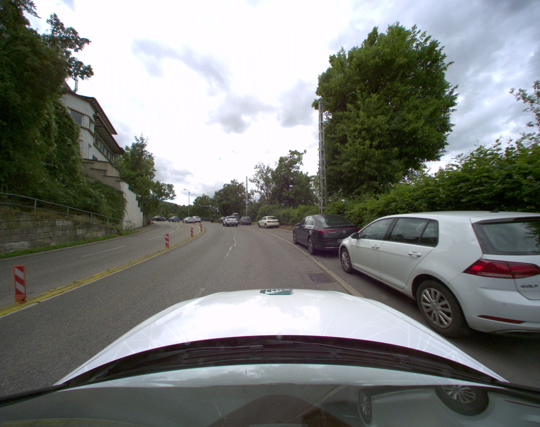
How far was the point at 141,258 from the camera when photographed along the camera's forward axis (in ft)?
24.3

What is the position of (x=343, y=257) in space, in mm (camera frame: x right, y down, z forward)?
(1785, 1142, 5162)

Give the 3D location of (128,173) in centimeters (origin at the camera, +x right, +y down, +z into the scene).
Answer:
(-2302, -608, 3203)

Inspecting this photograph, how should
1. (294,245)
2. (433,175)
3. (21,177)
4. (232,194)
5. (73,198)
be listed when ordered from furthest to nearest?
1. (232,194)
2. (73,198)
3. (21,177)
4. (294,245)
5. (433,175)

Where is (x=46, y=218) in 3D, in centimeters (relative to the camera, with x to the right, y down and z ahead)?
(-1220, 31, 1083)

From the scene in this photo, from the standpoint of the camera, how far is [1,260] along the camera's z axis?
8301 millimetres

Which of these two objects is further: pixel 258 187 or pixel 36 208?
pixel 258 187

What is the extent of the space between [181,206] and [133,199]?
54.3 meters

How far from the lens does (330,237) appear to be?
6.66 metres

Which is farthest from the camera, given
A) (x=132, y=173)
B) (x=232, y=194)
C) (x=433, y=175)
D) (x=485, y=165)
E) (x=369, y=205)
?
(x=232, y=194)

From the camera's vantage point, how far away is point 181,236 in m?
16.3

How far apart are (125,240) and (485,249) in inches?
731

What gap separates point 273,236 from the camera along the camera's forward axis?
14.5m

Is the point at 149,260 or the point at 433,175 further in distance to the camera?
the point at 149,260

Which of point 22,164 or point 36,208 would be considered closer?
point 22,164

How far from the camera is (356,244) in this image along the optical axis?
440 cm

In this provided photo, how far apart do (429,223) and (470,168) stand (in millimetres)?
2527

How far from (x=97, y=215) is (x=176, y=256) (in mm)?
14629

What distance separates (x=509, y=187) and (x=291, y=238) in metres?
10.1

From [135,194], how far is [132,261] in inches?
895

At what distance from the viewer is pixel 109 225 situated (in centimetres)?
1631

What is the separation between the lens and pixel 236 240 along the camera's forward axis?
12557mm

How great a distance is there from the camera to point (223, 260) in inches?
276
